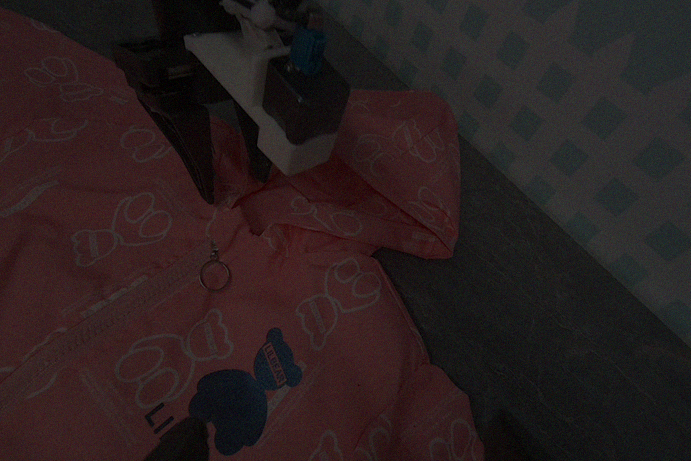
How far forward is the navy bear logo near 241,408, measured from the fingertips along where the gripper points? Approximately 9.7 centimeters.
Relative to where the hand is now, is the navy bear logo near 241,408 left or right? Left.
